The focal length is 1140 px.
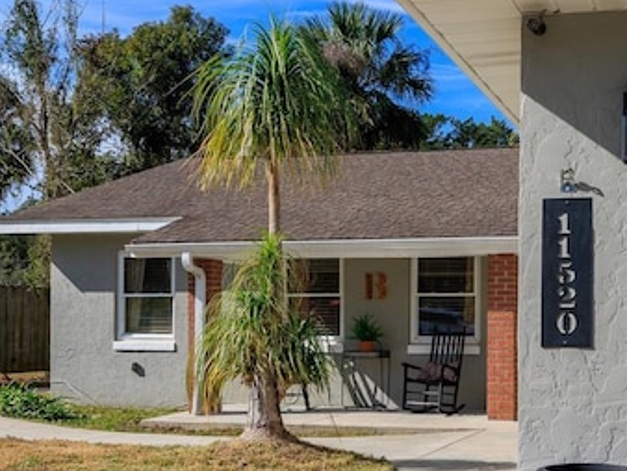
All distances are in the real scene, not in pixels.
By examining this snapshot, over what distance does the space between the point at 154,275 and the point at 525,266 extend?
1185 cm

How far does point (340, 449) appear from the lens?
446 inches

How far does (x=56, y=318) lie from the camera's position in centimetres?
1806

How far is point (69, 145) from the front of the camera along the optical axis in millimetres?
31601

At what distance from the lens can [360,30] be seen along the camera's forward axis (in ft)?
97.2

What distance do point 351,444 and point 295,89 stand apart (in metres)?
3.96

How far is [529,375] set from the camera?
6274mm

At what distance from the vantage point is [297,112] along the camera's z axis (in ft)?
34.6

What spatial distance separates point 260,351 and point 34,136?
22783mm

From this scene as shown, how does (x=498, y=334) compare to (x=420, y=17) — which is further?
(x=498, y=334)

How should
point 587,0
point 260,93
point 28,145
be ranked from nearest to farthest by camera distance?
1. point 587,0
2. point 260,93
3. point 28,145

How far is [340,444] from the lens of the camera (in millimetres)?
12185

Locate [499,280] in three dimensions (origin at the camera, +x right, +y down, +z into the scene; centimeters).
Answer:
(232, 57, 1415)

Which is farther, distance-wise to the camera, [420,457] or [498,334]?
[498,334]

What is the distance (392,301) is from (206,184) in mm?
5103

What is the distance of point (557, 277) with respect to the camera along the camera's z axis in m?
6.28

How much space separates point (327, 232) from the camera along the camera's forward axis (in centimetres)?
1533

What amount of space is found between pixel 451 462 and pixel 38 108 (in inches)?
924

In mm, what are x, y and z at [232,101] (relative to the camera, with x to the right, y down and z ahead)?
(-753, -1255, 10708)

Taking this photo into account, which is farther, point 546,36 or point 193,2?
point 193,2

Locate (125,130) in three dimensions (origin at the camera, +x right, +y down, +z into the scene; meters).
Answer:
(-5.21, -2.90, 31.81)

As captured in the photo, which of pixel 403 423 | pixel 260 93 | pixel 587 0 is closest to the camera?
pixel 587 0

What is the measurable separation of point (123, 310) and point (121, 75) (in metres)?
15.8
